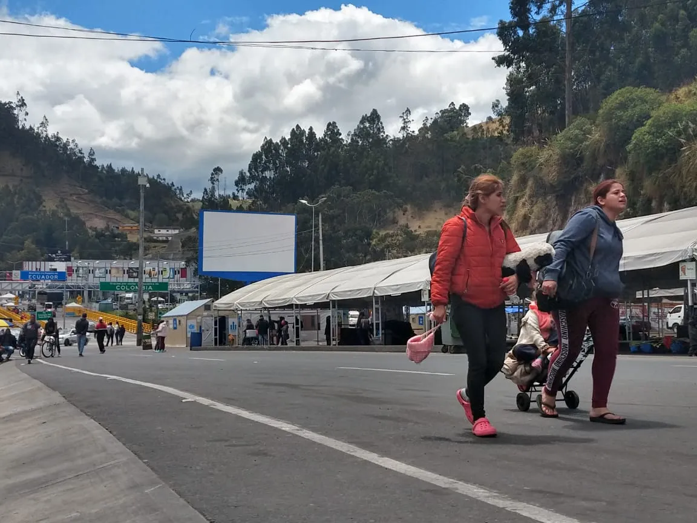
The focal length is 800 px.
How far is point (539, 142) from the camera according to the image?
53500 mm

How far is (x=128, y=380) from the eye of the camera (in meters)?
12.4

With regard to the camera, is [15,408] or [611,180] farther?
[15,408]

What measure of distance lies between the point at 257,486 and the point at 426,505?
975mm

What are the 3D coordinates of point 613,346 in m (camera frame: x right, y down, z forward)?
(1.89, 0.61, 5.74)

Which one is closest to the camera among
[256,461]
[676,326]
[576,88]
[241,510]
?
[241,510]

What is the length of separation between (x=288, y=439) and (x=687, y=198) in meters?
27.7

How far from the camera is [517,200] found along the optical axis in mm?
43000

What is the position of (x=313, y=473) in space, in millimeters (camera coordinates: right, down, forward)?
(-190, 1134, 4305)

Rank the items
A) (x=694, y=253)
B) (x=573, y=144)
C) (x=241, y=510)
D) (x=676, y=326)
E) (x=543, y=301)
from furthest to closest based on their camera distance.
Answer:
1. (x=573, y=144)
2. (x=676, y=326)
3. (x=694, y=253)
4. (x=543, y=301)
5. (x=241, y=510)

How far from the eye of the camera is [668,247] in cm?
1811

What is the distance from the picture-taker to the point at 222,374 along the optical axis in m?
13.0

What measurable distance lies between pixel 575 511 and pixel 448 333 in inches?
85.1

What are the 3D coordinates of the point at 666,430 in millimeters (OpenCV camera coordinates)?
(2147, 1142, 5422)

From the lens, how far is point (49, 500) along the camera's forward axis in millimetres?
4379

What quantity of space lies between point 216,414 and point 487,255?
3044 millimetres

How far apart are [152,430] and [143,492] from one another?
2238 mm

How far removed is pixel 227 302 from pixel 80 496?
34.4m

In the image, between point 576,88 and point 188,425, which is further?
point 576,88

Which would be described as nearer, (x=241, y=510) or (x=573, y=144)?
(x=241, y=510)

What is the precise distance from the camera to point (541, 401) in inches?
247

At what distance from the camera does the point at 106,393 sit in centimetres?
999

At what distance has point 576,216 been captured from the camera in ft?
18.8
